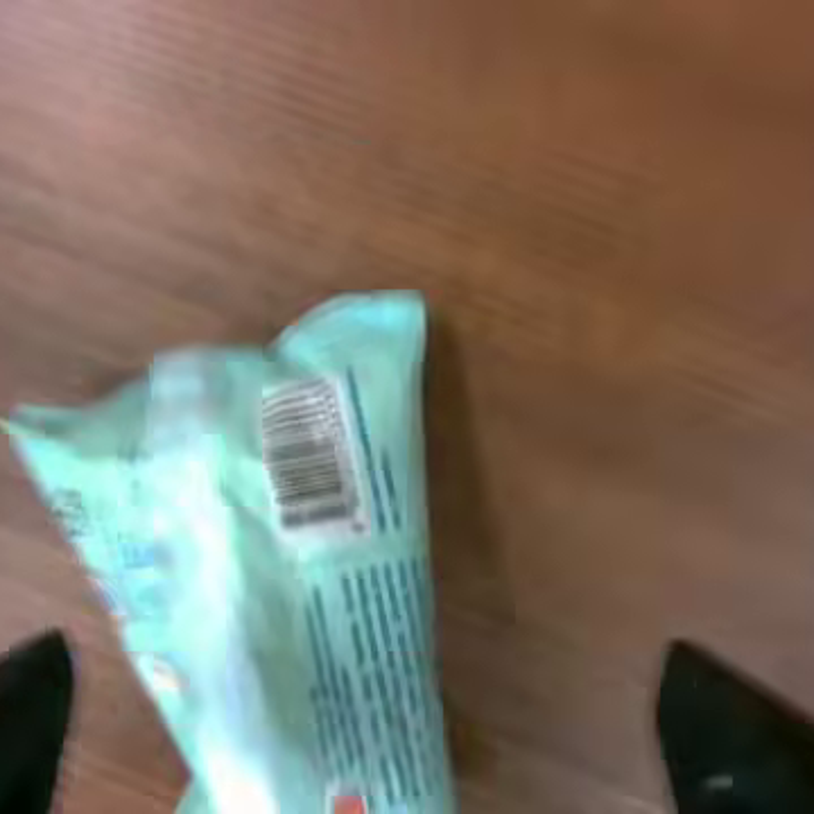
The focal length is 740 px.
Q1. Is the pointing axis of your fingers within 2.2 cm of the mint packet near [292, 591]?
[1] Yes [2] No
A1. [1]

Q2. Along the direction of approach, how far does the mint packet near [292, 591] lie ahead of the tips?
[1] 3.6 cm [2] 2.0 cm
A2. [2]

